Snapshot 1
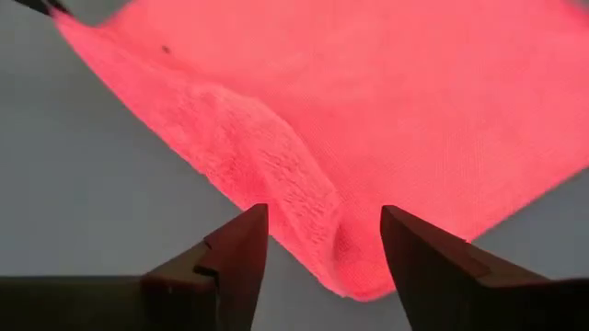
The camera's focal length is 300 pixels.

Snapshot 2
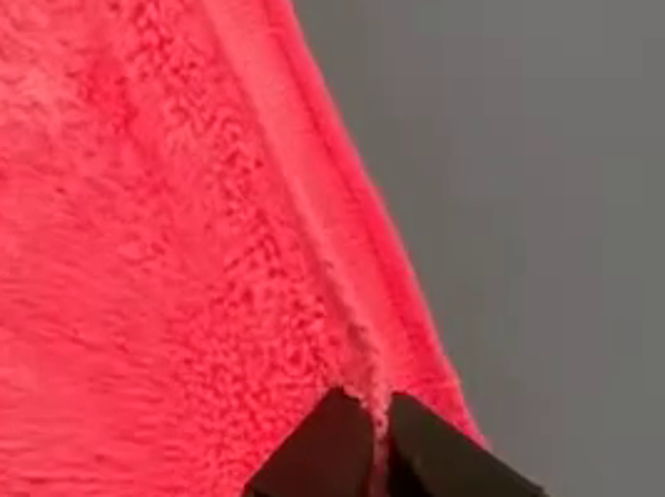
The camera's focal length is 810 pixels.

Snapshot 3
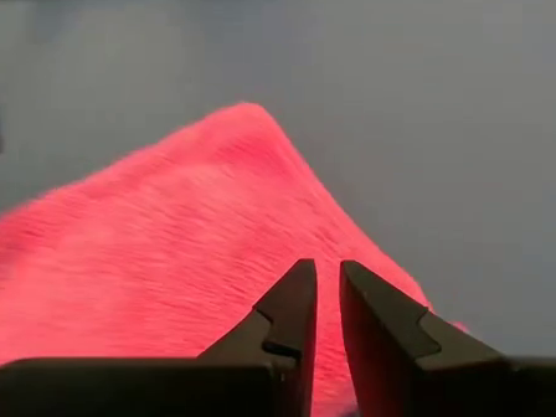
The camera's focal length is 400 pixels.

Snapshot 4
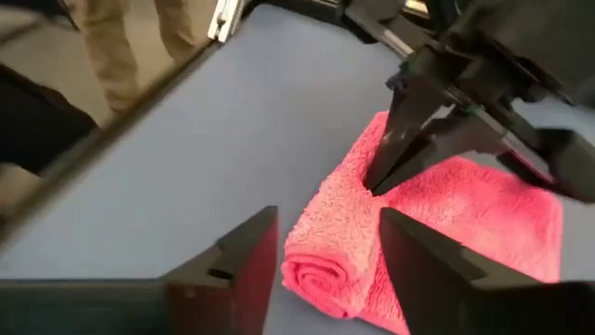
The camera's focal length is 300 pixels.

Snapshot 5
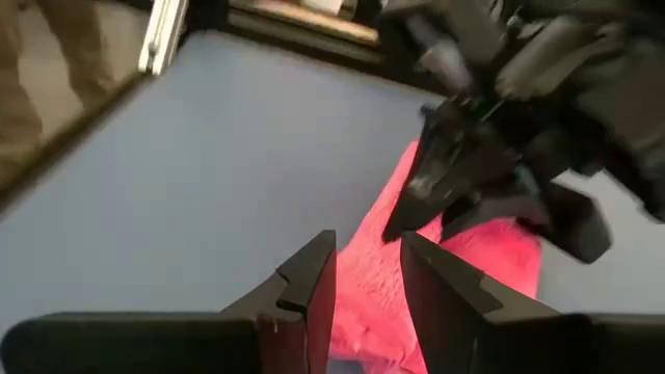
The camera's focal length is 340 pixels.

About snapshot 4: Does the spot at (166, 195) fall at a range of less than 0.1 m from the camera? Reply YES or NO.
NO.
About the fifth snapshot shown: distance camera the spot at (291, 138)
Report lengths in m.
0.273 m or so.
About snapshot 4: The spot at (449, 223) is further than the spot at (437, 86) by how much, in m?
Approximately 0.028 m.
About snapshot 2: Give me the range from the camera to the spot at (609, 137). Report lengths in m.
0.176 m.
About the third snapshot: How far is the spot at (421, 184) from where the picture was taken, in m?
The spot at (421, 184) sits about 0.195 m away.
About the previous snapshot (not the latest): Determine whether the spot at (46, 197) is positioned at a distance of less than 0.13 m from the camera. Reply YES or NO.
NO.
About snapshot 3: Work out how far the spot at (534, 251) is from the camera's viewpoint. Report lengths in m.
Somewhere near 0.164 m.
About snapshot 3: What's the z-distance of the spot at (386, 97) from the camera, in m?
I'd say 0.243 m.
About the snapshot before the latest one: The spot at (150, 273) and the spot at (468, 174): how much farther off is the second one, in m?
It's 0.063 m farther away.
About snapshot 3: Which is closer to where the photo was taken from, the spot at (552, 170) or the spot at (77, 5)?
The spot at (552, 170) is closer.
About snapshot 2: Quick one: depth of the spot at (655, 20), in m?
The depth is 0.187 m.
